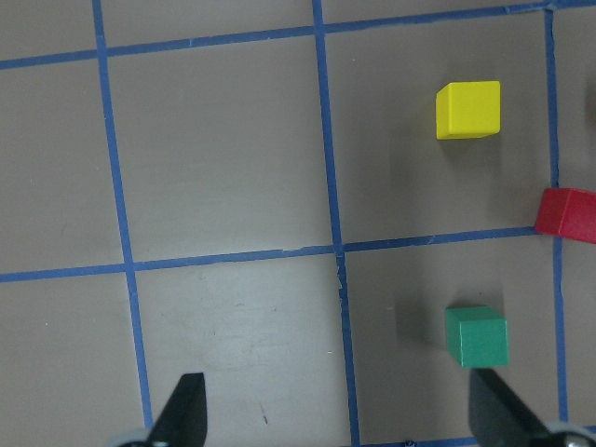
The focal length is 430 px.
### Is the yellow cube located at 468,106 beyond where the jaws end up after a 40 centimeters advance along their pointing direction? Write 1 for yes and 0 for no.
0

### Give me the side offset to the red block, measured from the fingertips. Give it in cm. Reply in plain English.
About 25.0 centimeters to the right.

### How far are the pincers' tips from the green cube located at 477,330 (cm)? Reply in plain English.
About 32.8 centimeters.

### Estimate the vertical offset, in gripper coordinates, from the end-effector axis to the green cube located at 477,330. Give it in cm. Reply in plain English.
Go 8.0 centimeters down.

